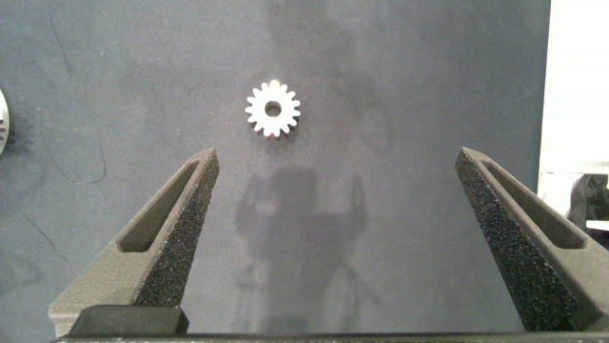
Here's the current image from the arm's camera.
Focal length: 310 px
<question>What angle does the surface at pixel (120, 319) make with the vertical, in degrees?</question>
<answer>36 deg</answer>
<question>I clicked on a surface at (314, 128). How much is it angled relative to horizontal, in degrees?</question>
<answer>0 deg</answer>
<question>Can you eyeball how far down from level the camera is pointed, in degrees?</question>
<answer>85 deg</answer>
